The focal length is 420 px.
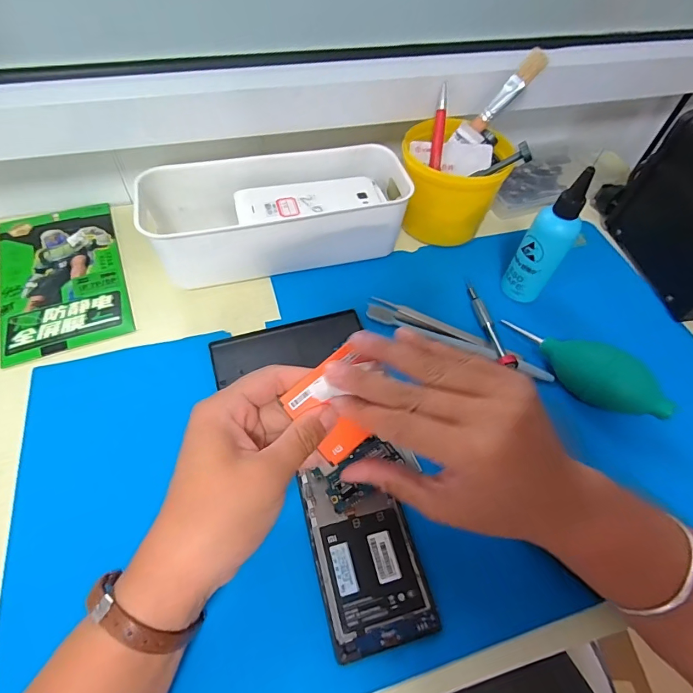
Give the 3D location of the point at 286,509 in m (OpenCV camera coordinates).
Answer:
(-0.043, 0.117, 0.301)

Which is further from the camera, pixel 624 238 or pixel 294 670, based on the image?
pixel 624 238

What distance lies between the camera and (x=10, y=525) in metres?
0.285

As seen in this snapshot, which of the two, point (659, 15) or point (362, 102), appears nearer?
point (362, 102)

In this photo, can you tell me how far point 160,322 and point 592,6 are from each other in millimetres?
834

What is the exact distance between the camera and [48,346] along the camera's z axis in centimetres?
36.2

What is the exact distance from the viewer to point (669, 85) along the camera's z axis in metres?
0.568

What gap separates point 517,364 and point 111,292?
38.0 cm

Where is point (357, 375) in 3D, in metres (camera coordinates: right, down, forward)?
(0.006, 0.017, 0.249)

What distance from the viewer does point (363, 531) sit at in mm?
294

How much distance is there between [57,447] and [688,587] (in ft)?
1.419

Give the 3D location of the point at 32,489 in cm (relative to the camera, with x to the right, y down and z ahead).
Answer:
(-22.9, 10.4, 30.6)

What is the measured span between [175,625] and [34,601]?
0.150 m

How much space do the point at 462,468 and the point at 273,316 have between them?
24.2 cm

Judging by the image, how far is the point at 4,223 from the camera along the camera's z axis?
440 millimetres

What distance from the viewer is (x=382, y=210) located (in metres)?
0.405

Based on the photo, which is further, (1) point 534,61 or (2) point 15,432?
(1) point 534,61

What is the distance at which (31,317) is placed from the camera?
0.379m

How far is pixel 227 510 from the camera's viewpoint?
204mm

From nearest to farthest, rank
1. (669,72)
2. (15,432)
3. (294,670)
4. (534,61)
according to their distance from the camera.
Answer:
1. (294,670)
2. (15,432)
3. (534,61)
4. (669,72)

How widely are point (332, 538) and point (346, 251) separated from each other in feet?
0.881

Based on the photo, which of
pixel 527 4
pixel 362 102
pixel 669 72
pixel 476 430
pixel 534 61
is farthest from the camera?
pixel 527 4

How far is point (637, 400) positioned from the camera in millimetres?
340
